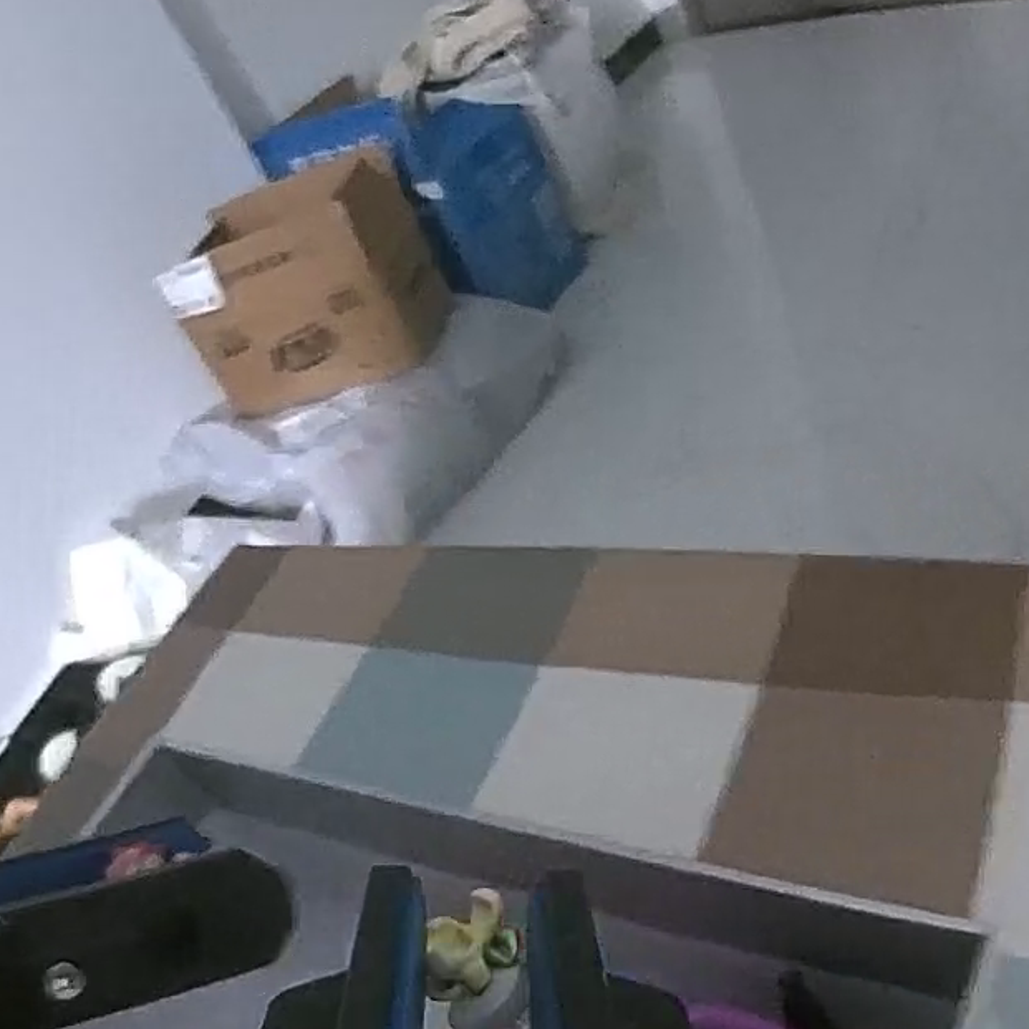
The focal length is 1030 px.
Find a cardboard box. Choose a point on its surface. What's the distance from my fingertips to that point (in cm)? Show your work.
Where the fingertips would meet: pixel (487, 919), depth ≈ 12.9 cm
Cardboard box: pixel (307, 289), depth ≈ 105.4 cm
Ahead = object depth - fingertip depth = 105.4 - 12.9 = 92.5 cm
Right of the fingertips ≈ -18.7 cm
Down from the fingertips ≈ -41.4 cm
Straight-line distance = √(ahead² + right² + down²) = √(92.5² + (-18.7)² + (-41.4)²) = 103.1 cm
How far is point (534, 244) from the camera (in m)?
1.310
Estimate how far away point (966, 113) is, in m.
1.356
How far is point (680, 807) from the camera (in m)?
0.232
